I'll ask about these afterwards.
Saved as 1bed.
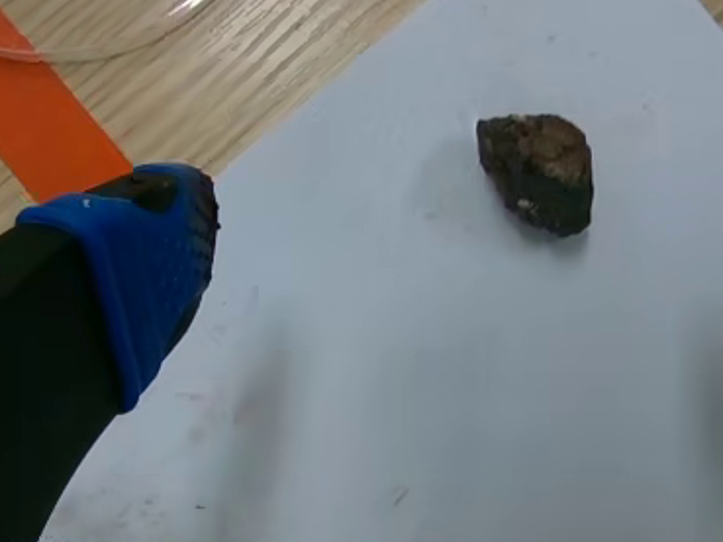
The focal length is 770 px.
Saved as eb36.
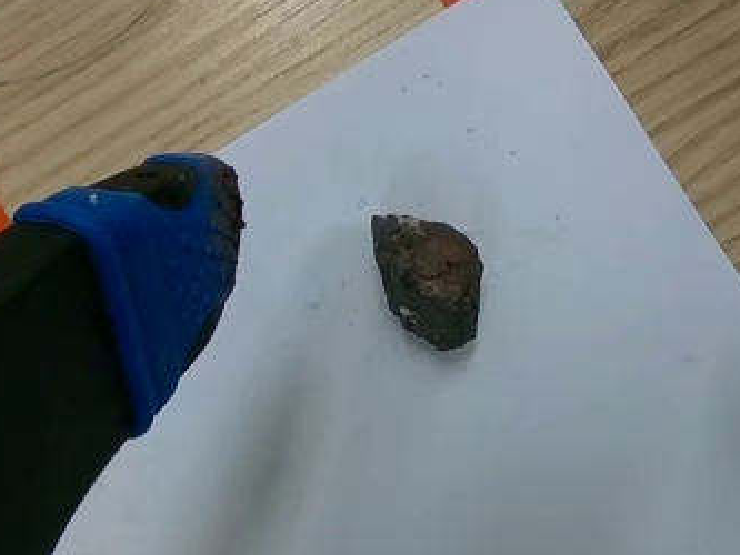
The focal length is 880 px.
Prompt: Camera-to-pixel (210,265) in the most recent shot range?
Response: 106 mm

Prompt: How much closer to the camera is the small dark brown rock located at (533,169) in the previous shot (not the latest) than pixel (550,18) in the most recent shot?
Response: 36 mm

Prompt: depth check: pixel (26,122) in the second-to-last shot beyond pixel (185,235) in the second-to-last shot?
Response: yes

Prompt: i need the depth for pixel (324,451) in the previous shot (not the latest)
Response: 160 mm

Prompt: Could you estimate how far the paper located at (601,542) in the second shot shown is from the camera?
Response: 179 mm

